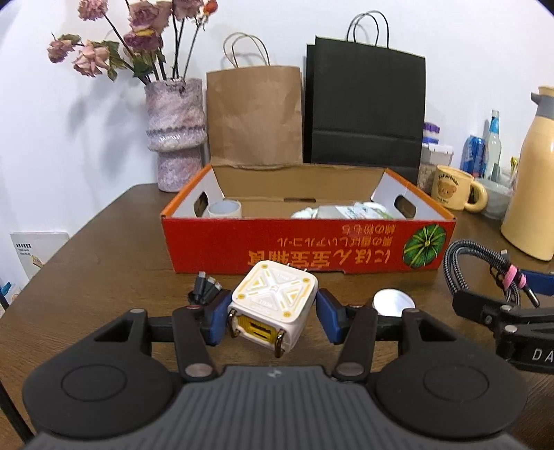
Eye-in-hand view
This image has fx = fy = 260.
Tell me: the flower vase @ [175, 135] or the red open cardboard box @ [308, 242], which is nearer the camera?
The red open cardboard box.
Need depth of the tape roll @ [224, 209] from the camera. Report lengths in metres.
0.347m.
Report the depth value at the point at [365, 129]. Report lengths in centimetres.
48.0cm.
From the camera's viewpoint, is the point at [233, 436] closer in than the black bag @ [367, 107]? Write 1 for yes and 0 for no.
1
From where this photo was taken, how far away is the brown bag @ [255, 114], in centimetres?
50.7cm.
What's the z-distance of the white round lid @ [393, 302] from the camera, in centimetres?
21.8cm.
